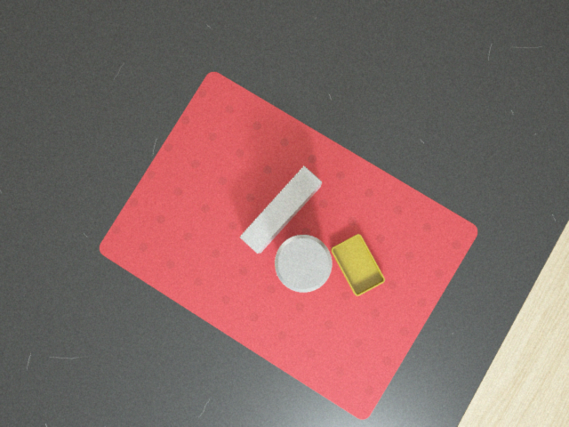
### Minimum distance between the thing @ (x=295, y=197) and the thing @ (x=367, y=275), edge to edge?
2.7 in

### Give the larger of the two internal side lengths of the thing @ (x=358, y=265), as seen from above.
2.8 in

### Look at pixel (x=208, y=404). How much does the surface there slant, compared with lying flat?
0 degrees

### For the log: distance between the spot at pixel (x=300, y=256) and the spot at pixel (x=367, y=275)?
6.1 in

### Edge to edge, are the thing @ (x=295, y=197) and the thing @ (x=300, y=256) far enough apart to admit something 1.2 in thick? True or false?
false

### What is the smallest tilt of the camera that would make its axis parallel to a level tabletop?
85 degrees

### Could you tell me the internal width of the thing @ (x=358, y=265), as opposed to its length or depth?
1.7 in

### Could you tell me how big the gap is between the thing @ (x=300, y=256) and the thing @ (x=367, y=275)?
0.3 in

